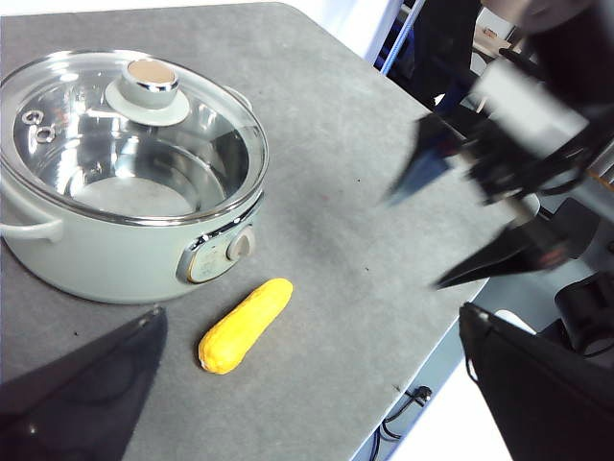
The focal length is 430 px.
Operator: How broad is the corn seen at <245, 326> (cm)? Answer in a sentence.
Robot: The physical width of the corn seen at <245, 326> comes out to 4 centimeters.
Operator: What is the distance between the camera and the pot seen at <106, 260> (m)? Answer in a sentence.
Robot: From the viewpoint of this photo, the pot seen at <106, 260> is 0.36 meters away.
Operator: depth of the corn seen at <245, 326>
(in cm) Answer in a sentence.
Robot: Measured from the camera, the corn seen at <245, 326> is 43 centimeters away.
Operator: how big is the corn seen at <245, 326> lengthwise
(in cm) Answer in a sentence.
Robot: The true length of the corn seen at <245, 326>, not its pixel size, is 13 centimeters.
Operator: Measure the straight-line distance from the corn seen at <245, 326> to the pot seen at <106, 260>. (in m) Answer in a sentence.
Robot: The straight-line distance between the corn seen at <245, 326> and the pot seen at <106, 260> is 0.14 meters.
